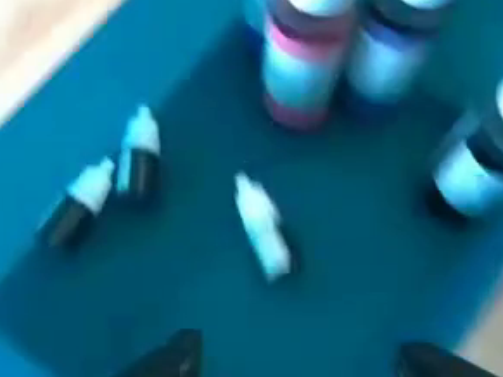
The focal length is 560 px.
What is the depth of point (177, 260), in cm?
27.6
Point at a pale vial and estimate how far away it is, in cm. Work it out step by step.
Pixel: (263, 229)
Edge pixels: (246, 176), (280, 278)
Size in pixels = √((280 - 246)² + (278 - 176)²) = 108 px
Real size ≈ 5.4 cm
Distance from the camera = focal length × real size / size in pixels = 560 × 5.4 / 108 = 28.0 cm
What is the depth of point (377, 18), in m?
0.224
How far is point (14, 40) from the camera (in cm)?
30.7
